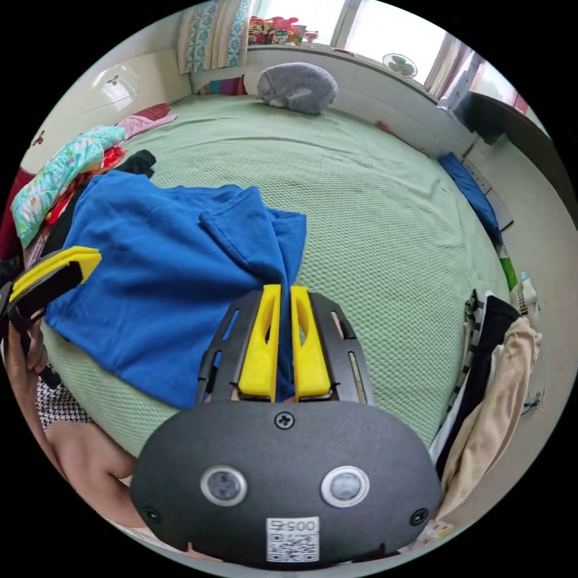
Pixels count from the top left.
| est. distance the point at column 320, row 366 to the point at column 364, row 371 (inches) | 0.8 |
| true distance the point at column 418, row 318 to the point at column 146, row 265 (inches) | 12.7 |
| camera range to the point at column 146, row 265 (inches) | 5.5 |
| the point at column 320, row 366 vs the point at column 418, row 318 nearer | point at column 320, row 366 |
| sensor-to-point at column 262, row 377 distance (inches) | 2.5 |
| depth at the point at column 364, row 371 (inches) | 2.6 |
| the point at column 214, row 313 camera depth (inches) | 5.9 |
